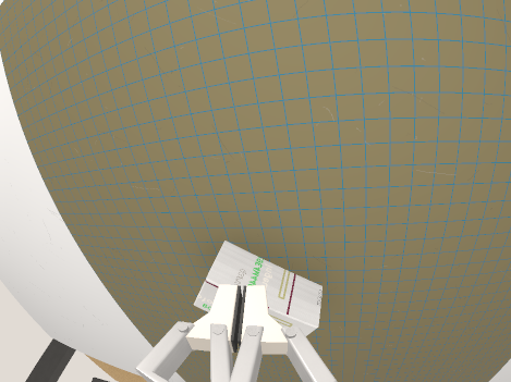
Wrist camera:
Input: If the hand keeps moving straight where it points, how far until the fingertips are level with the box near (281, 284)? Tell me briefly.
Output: Still 2.3 cm.
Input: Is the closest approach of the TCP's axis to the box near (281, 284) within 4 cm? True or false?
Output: true
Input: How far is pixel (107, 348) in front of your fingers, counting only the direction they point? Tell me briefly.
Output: Around 8.9 cm to go.
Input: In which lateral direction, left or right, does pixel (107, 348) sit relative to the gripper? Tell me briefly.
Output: Should be left.
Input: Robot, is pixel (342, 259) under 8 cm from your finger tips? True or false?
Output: true
